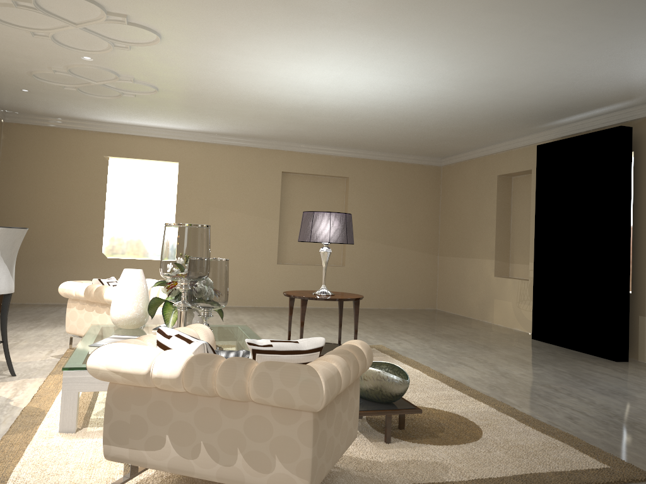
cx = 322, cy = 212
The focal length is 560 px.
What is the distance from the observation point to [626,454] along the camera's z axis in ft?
8.70

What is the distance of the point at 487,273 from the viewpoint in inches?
293

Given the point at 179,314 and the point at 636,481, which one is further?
the point at 179,314

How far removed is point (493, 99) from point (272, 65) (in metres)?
2.13

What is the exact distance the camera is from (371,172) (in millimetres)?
8454

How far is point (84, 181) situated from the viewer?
7263mm

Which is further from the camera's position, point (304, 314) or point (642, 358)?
point (642, 358)

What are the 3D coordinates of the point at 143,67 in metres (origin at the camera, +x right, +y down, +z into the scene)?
(-1.55, -1.25, 4.83)

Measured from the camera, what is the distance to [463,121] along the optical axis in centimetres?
621

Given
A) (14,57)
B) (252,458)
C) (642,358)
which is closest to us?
(252,458)

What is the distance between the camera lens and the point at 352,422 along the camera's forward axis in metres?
2.12

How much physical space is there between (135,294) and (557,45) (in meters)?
3.29

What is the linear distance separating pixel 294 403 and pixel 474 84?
3857mm

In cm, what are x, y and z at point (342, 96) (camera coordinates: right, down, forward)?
(19, -112, 544)

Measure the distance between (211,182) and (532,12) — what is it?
527cm

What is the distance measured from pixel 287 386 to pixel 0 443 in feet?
4.98

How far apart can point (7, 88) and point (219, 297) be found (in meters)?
4.28

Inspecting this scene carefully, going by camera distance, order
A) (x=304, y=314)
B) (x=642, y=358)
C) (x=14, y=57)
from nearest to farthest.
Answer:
(x=304, y=314), (x=14, y=57), (x=642, y=358)

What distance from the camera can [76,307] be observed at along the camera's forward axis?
4180mm

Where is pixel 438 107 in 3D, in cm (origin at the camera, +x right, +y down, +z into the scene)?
(117, -106, 566)

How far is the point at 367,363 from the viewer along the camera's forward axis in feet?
7.00

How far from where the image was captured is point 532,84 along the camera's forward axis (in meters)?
4.75

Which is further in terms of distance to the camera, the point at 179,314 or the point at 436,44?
the point at 436,44
